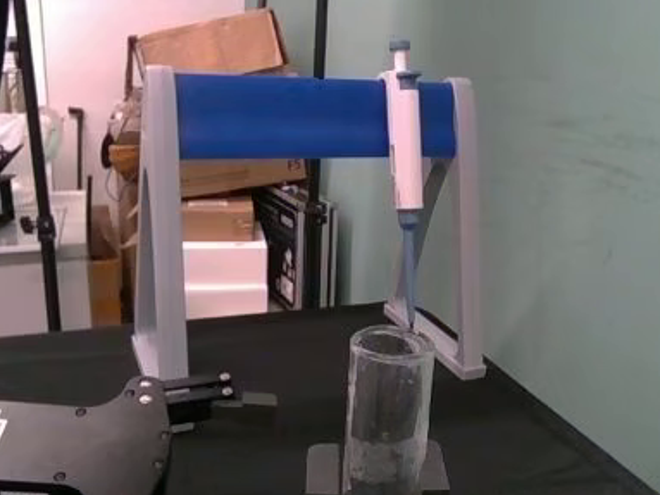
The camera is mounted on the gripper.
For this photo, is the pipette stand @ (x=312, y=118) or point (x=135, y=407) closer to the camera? point (x=135, y=407)
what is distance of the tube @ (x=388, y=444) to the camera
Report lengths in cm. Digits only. 14.9
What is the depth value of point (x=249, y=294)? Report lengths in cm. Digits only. 175.2
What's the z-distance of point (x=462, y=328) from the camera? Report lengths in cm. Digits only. 64.5
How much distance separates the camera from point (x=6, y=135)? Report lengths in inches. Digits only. 48.1
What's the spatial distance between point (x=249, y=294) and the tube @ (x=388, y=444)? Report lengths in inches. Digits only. 63.7
